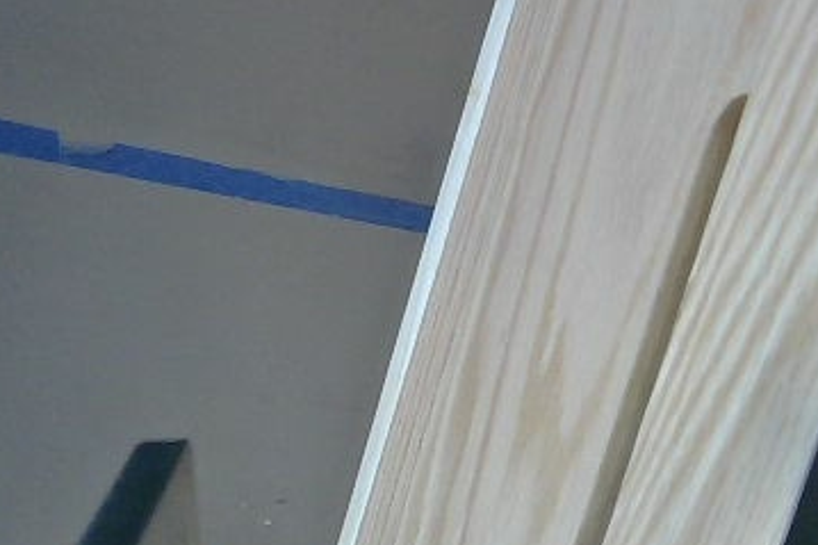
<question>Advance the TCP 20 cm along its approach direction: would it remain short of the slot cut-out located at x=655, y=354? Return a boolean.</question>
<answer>False</answer>
